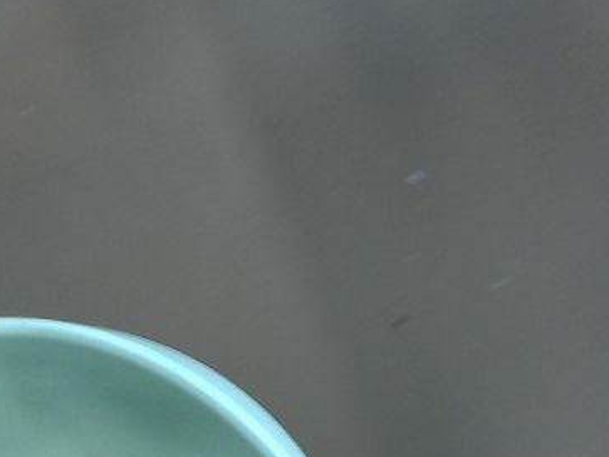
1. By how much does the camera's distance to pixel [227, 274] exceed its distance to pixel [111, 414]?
43 mm
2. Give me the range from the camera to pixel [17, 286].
244 mm
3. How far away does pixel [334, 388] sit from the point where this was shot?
229 mm
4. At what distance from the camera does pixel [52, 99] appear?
244 mm
